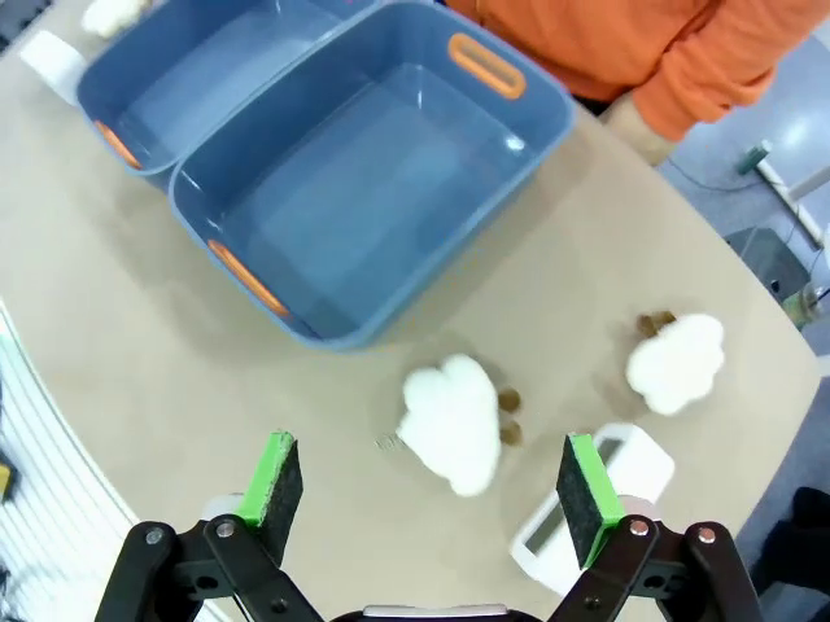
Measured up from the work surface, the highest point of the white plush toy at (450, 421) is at 2 inches.
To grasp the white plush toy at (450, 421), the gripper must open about 3 inches.
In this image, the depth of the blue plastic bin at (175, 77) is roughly 17 inches.
